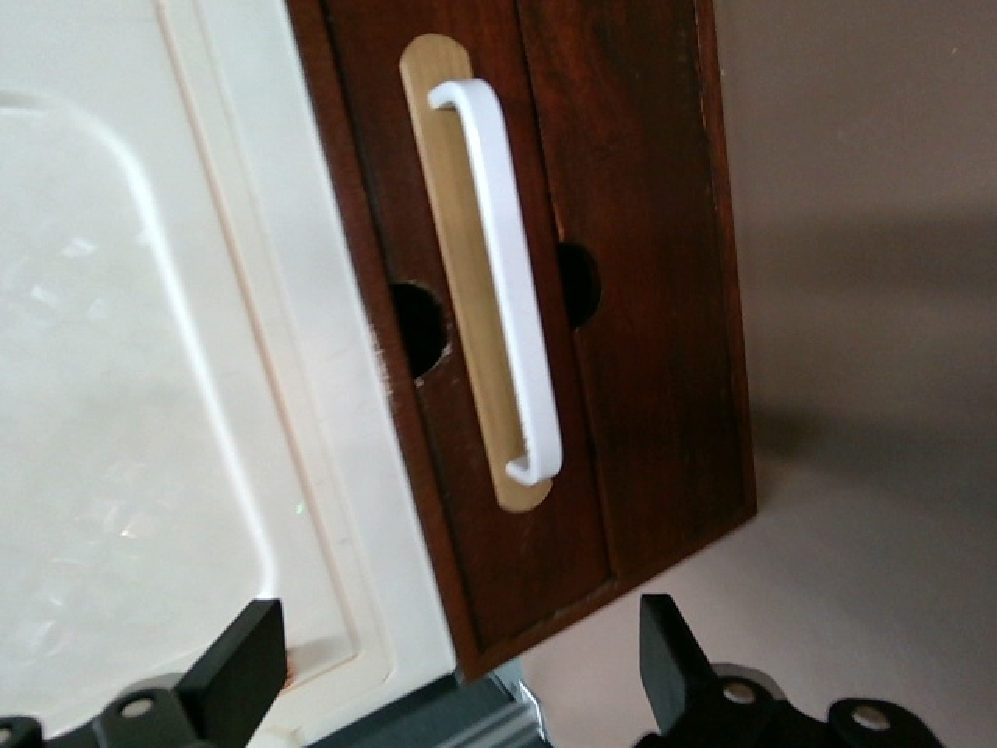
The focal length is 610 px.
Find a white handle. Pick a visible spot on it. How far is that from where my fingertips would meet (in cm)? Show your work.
Where the fingertips would meet: at (458, 576), depth ≈ 16.3 cm
White handle: at (472, 97), depth ≈ 21.4 cm
Forward = object depth - fingertip depth = 21.4 - 16.3 = 5.1 cm
Right of the fingertips ≈ 0.1 cm
Down from the fingertips ≈ -15.4 cm
Straight-line distance = √(forward² + right² + down²) = √(5.1² + 0.1² + (-15.4)²) = 16.2 cm
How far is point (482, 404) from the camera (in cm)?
26.7
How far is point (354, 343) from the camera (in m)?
0.24
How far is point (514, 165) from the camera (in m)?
0.26
